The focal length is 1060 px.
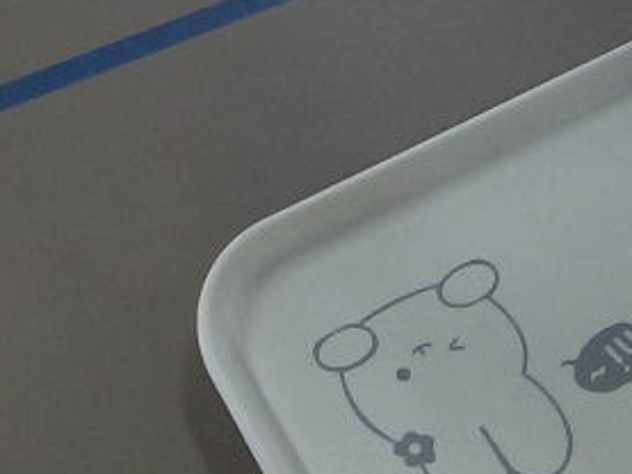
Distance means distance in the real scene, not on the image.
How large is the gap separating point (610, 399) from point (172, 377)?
0.120 m

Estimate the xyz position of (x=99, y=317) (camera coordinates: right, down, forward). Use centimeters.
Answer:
(-6.3, 2.3, 30.5)

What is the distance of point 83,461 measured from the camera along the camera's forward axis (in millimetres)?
287

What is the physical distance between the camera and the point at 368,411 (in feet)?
0.970

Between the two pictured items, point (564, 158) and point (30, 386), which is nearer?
point (30, 386)

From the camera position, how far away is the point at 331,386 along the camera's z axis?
11.73 inches

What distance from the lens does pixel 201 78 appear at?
342mm

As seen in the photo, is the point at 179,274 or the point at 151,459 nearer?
the point at 151,459

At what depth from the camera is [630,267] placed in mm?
319

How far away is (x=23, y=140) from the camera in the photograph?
32.9 centimetres

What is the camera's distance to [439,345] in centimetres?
30.5

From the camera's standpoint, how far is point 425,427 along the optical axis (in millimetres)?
295

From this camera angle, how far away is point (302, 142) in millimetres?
334

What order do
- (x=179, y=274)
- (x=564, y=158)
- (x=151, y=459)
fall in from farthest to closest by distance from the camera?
(x=564, y=158) > (x=179, y=274) > (x=151, y=459)

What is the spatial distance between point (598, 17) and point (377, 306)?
13.2 centimetres

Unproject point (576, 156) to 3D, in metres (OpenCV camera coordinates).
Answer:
(0.080, -0.025, 0.335)

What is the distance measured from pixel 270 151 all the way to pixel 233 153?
0.038 feet

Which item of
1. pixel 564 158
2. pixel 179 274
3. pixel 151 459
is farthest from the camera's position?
pixel 564 158

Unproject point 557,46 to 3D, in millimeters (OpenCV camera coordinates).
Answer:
(80, -63, 355)

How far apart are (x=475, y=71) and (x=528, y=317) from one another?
0.086m

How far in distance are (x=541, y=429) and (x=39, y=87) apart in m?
0.185
